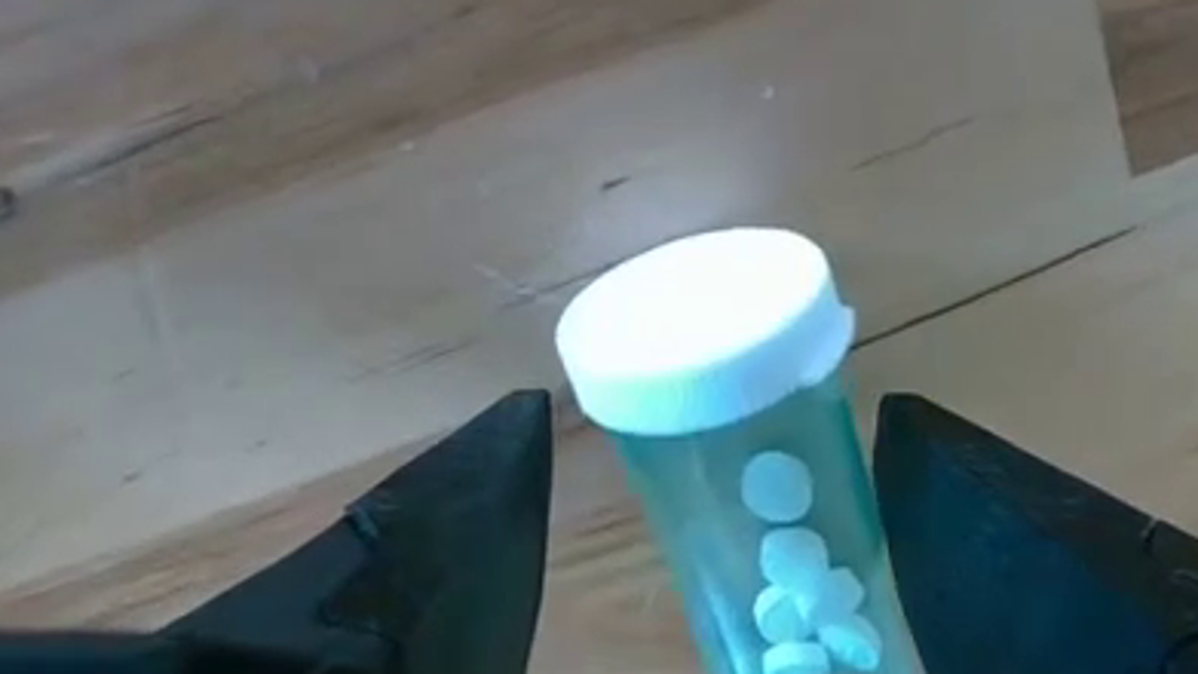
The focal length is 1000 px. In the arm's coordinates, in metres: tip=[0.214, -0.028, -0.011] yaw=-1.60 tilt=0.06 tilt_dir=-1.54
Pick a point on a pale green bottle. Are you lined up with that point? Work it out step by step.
Pale green bottle: at (746, 510)
Where the gripper would land: (731, 442)
Error right in the picture ≈ 0.000 m
Error up in the picture ≈ -0.002 m
Picture right, in the arm's axes = (cos(yaw), sin(yaw)) = (cos(-1.60), sin(-1.60)) = (-0.029, -1.000)
Picture up, in the arm's axes = (-sin(yaw), cos(yaw)) = (1.000, -0.029)
Move = error right * picture right + error up * picture up = 0.000 * (-0.029, -1.000) + (-0.002) * (1.000, -0.029) = (-0.002, 0.000) m
New position = tip + move = (0.214, -0.028) + (-0.002, 0.000) = (0.212, -0.028) m
Length of the move = sqrt((-0.002)^2 + 0.000^2) = 0.002 m
Lined up (within 0.02 m)? 0.002 < 0.02, so yes
